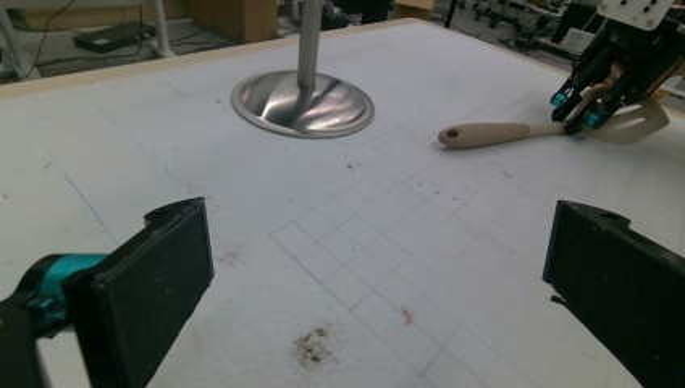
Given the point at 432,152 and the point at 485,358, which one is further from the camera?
the point at 432,152

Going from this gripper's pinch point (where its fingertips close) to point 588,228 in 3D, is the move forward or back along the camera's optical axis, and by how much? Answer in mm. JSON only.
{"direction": "back", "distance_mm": 32}

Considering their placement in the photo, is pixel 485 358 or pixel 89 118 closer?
pixel 485 358

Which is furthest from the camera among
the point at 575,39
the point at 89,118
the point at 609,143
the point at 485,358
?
the point at 575,39

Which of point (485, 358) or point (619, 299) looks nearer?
point (619, 299)

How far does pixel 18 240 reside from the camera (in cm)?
19.6

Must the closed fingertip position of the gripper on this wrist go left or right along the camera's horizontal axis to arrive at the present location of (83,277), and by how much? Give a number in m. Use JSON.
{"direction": "left", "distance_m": 0.051}

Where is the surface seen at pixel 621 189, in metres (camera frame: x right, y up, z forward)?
(0.269, 0.004, 0.336)

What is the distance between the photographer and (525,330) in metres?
0.201

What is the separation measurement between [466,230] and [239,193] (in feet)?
0.548

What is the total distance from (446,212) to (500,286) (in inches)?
2.68

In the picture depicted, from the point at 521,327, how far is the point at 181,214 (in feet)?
0.652

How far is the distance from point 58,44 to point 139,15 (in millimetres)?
417

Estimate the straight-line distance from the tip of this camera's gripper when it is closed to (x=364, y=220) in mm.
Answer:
137

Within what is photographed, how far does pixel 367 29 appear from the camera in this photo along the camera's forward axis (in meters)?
0.616

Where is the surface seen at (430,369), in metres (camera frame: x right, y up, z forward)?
(0.044, -0.088, 0.175)

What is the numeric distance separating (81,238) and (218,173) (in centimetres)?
9.5

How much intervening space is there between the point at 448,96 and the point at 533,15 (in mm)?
3808

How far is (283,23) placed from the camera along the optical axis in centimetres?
230.5

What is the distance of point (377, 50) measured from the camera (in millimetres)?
538

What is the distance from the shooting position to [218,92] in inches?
14.25

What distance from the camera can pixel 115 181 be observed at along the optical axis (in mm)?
242

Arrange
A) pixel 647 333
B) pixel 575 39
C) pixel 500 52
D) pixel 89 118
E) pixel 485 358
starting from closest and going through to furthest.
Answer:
1. pixel 647 333
2. pixel 485 358
3. pixel 89 118
4. pixel 500 52
5. pixel 575 39

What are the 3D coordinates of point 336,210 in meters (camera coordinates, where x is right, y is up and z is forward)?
(-0.004, -0.012, 0.253)

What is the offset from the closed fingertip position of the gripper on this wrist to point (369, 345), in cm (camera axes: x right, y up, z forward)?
(0.4, -7.0, 6.7)

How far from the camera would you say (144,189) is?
0.240 metres

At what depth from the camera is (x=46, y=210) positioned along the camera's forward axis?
0.215 metres
